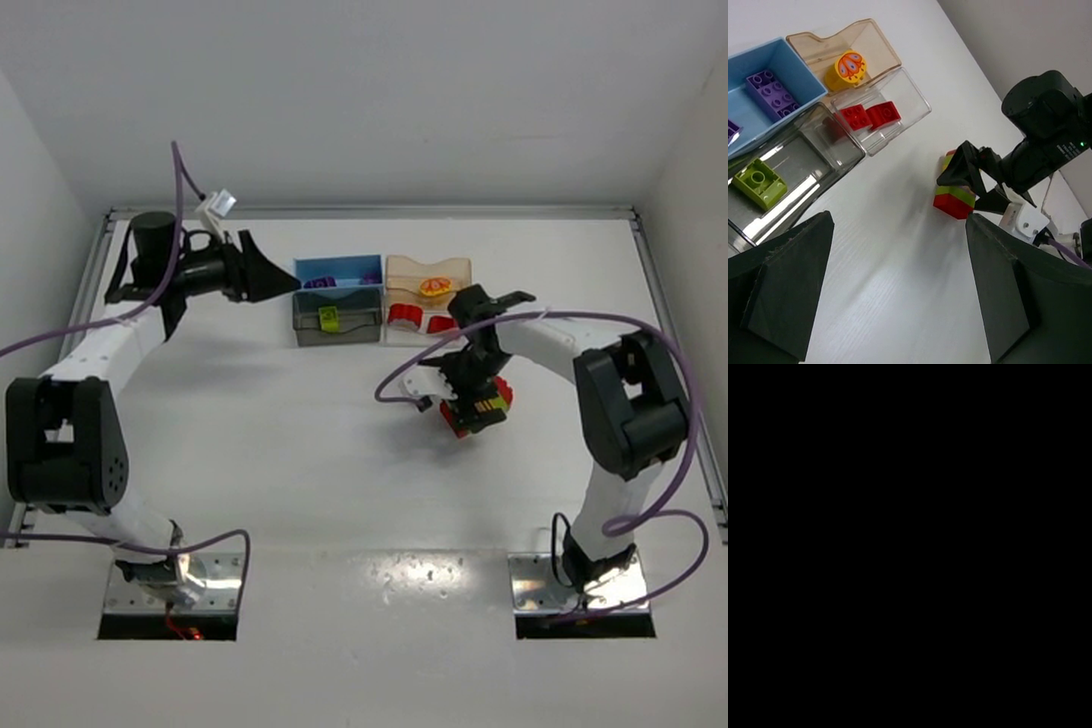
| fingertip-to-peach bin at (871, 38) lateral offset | left 5.1cm |
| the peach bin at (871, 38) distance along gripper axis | 37.8cm |
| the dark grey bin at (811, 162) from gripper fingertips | 25.8cm |
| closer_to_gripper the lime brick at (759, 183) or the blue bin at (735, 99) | the lime brick |
